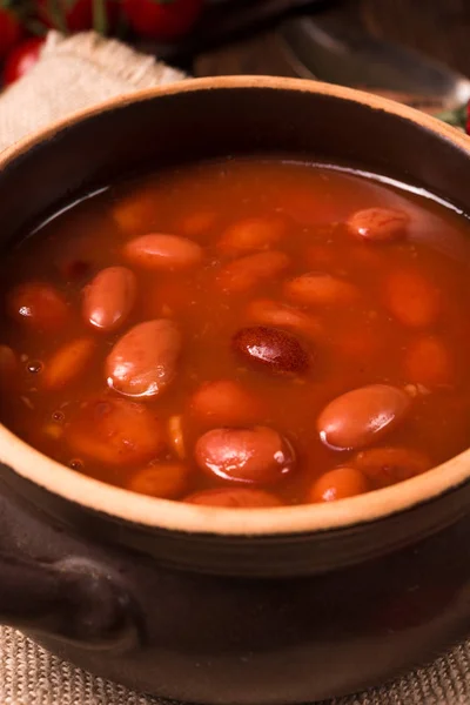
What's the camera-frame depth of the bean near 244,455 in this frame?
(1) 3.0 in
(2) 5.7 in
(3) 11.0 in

(3)

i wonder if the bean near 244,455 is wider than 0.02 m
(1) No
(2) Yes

(1)

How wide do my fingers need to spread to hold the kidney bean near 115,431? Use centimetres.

1.2 cm

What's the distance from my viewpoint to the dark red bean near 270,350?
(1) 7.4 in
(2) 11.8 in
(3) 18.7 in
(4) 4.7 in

(2)

